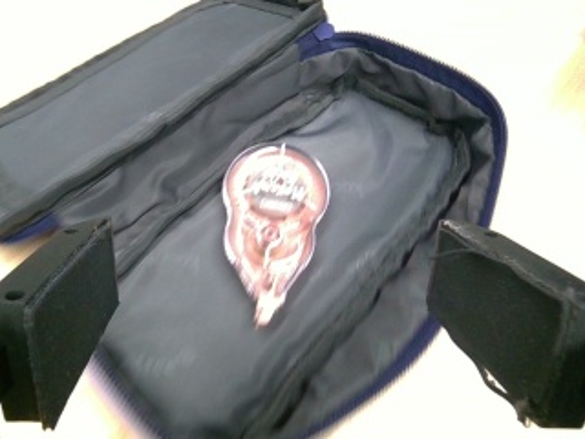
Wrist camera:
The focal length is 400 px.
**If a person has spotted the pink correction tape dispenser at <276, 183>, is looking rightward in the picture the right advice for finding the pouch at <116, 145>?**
no

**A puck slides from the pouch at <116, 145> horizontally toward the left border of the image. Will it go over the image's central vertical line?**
no

